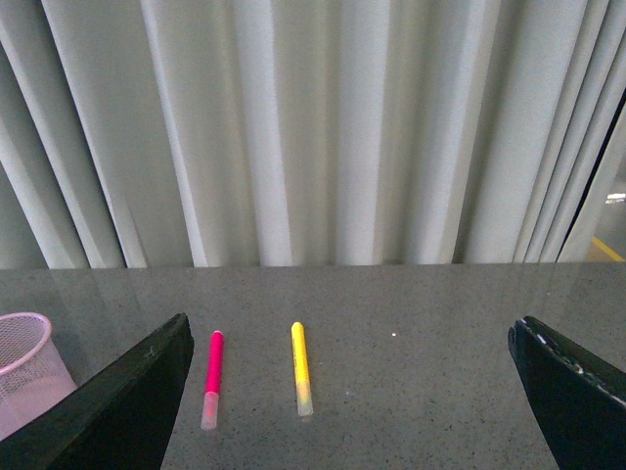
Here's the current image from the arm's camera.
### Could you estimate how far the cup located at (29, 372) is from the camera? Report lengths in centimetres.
~34.6 cm

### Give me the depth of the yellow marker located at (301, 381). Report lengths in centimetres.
~43.7 cm

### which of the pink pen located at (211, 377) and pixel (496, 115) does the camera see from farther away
pixel (496, 115)

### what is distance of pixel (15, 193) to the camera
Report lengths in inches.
~24.9 in

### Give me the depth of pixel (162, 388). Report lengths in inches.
~3.3 in

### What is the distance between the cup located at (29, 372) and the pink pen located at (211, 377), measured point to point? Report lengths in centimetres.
~17.2 cm

